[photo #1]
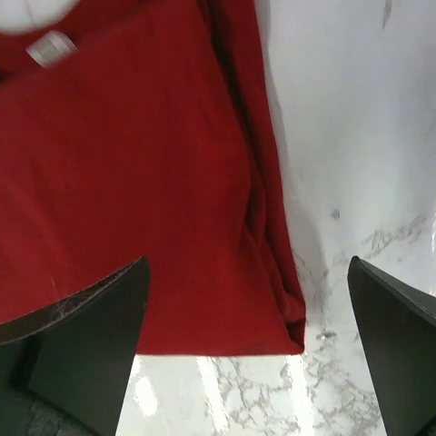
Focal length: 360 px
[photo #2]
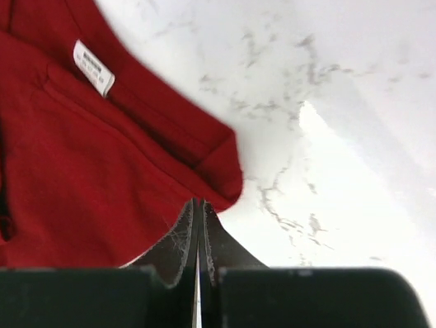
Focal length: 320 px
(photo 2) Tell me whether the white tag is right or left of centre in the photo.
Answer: left
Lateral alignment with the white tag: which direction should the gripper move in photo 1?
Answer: left
